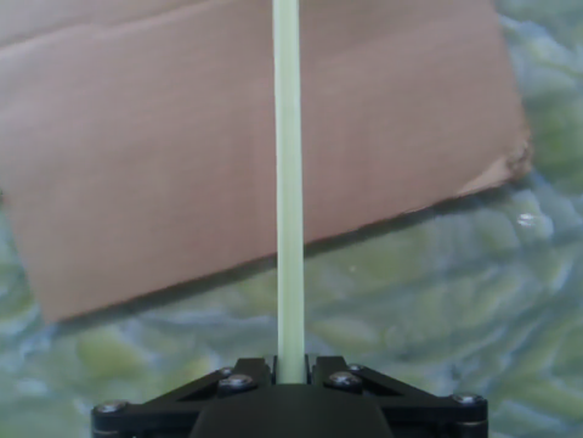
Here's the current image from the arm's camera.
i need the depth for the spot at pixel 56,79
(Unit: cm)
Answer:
29 cm.
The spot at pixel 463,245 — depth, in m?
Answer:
0.32 m.
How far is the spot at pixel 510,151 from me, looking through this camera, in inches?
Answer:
12 in.
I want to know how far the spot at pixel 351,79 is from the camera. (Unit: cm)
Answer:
29 cm.
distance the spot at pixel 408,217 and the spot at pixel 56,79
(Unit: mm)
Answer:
204 mm.
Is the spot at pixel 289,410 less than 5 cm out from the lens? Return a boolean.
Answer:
False
